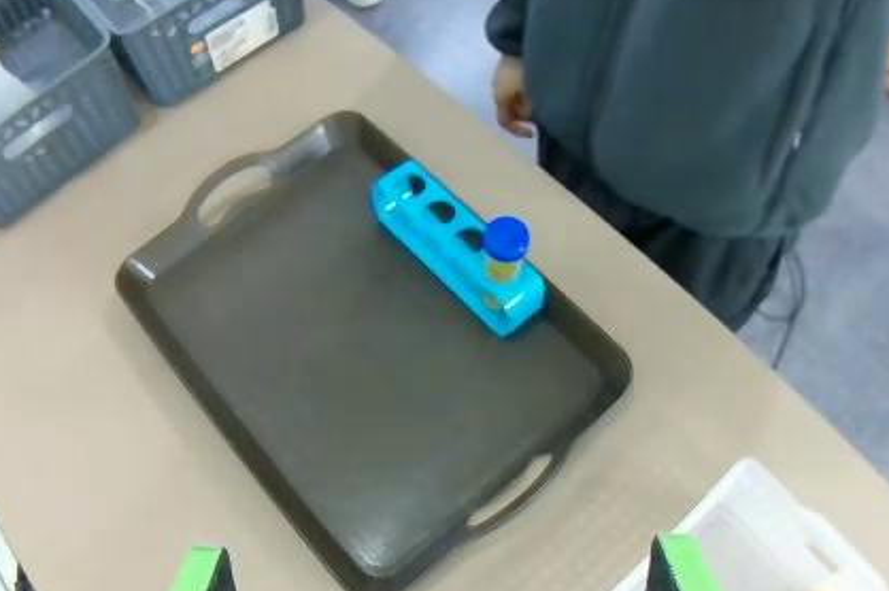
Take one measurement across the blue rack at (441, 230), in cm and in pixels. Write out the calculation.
Actual size ≈ 17.7 cm
Edge pixels: (384, 175), (533, 318)
Size in pixels = √((533 - 384)² + (318 - 175)²) = 207 px
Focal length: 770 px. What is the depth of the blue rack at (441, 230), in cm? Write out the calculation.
Depth = focal length × actual size / size in pixels = 770 × 17.7 / 207 = 65.8 cm
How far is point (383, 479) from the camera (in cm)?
59.7
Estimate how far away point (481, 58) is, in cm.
199.7
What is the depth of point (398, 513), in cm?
58.5
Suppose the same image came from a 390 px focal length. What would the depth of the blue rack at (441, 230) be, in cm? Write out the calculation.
Depth = focal length × actual size / size in pixels = 390 × 17.7 / 207 = 33.3 cm
